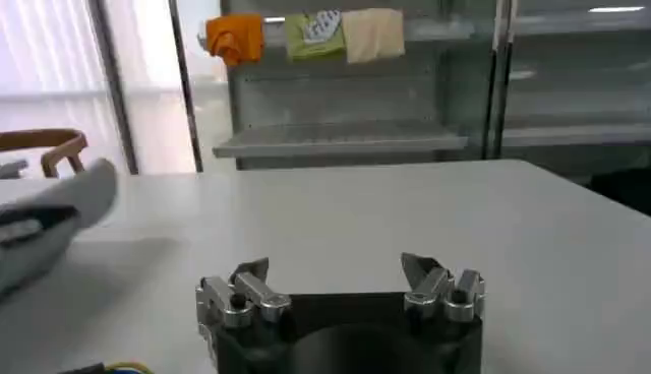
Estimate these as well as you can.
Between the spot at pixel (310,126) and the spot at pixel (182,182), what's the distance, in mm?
933
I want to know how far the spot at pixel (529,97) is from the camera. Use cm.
147.0
